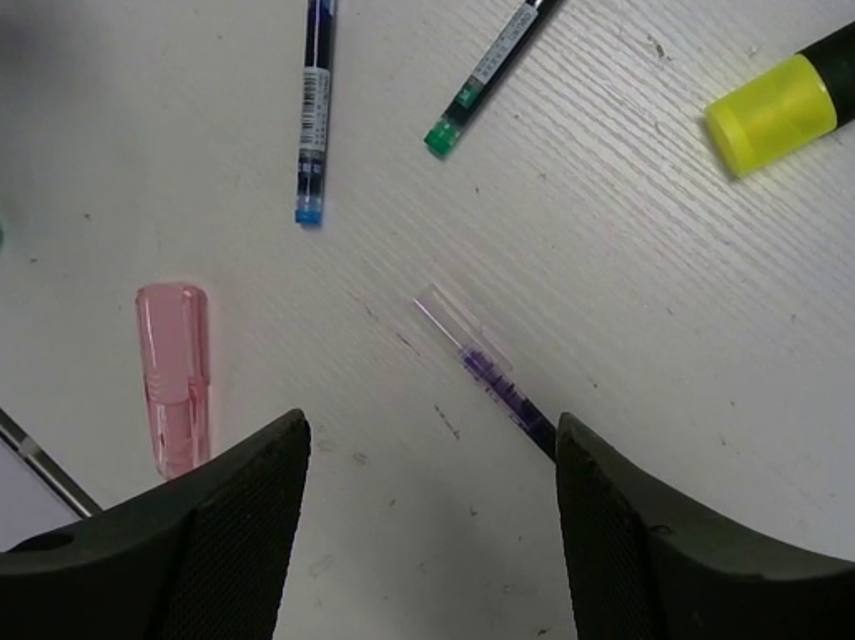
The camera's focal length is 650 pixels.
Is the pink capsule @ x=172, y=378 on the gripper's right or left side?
left
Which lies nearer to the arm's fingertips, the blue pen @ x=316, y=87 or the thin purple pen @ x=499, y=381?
thin purple pen
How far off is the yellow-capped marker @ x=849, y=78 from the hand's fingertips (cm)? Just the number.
17.0
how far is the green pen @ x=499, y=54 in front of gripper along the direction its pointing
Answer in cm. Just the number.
14.3
